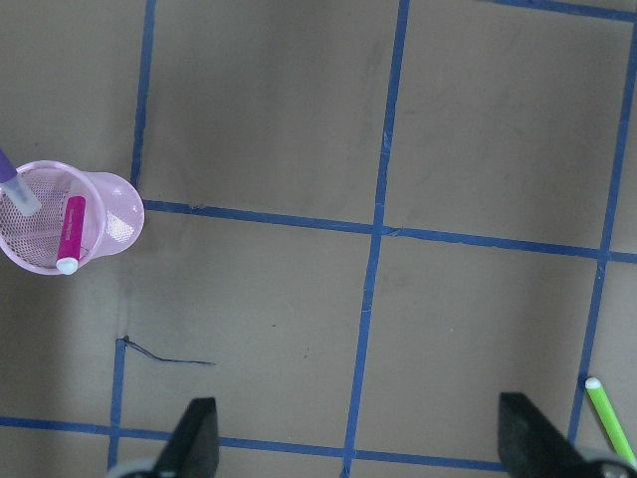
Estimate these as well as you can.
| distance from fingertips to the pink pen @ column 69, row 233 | 0.313 m |
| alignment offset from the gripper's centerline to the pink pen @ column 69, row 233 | 0.217 m to the left and 0.038 m up |
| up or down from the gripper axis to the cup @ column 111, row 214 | up |
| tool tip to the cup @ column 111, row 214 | 0.300 m |
